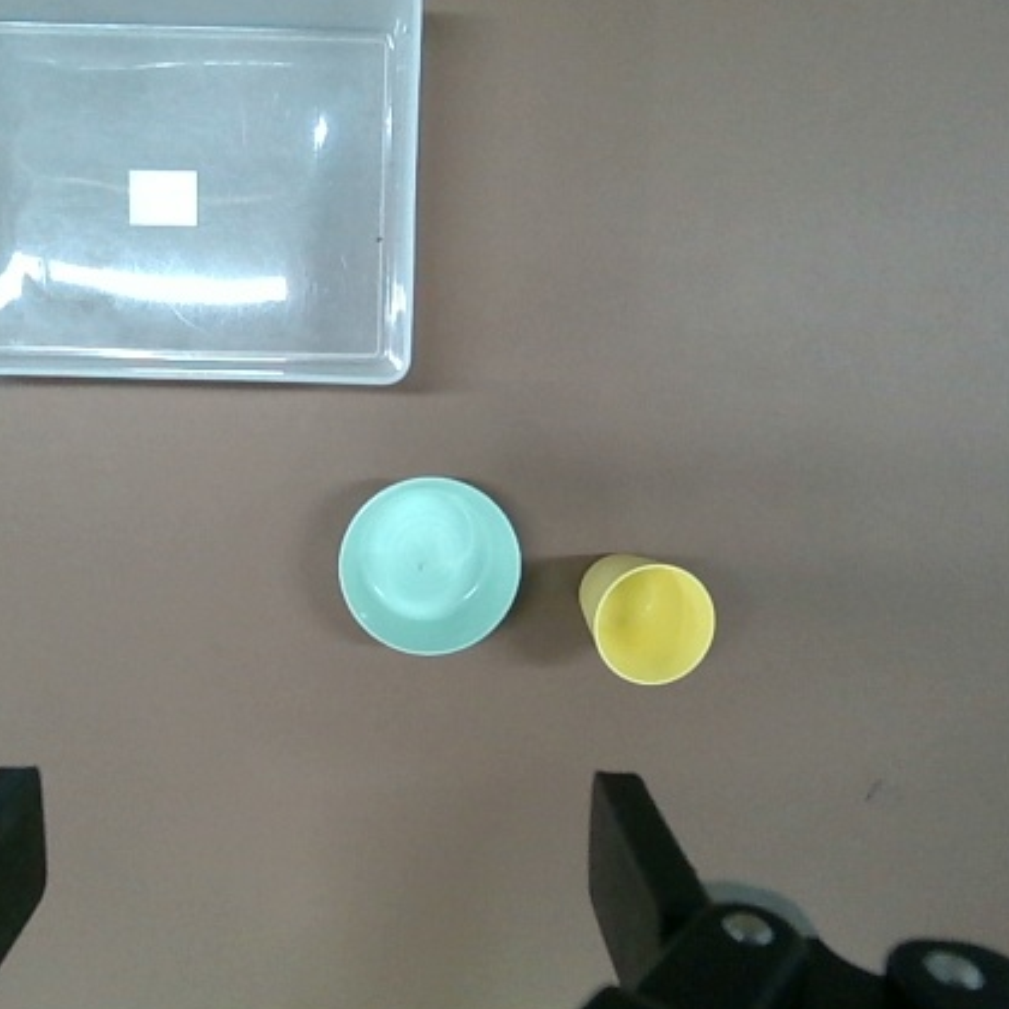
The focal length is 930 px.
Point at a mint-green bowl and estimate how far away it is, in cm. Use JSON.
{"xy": [428, 548], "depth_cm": 65.7}
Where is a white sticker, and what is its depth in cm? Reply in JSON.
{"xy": [162, 195], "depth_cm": 62.3}
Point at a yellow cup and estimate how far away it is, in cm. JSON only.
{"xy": [647, 609], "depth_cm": 62.9}
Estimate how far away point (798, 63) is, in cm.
61.7
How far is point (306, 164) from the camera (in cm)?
62.2
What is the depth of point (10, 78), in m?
0.61
